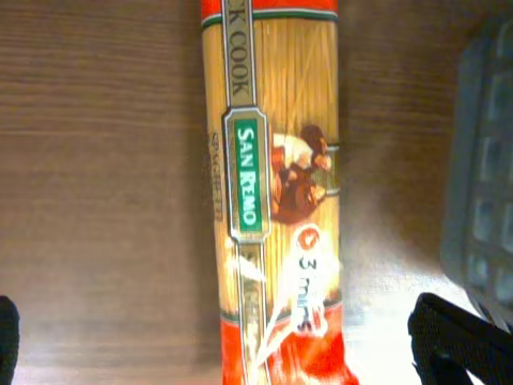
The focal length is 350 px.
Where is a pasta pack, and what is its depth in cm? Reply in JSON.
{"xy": [269, 37], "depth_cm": 19.5}
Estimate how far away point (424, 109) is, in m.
0.246
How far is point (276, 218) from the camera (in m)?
0.207
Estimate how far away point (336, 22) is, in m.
0.207
